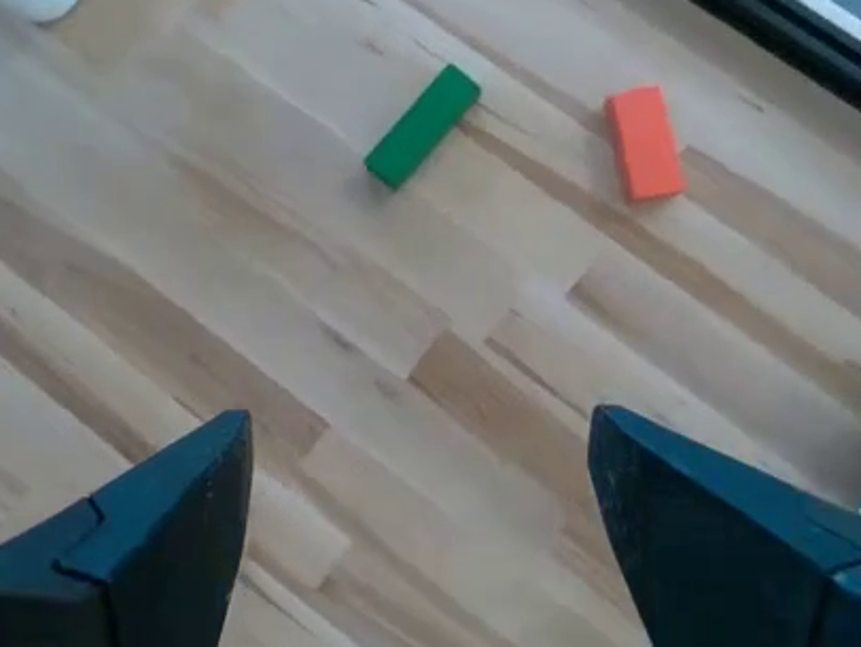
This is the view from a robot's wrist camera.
Prompt: What's the vertical misalignment between the gripper heading and the red-orange block located at [645, 138], seen in the wrist cam? Answer in a sentence.
Response: In the eye-in-hand camera, the up/down gap between the gripper's aim and the red-orange block located at [645, 138] is 0.015 meters up.

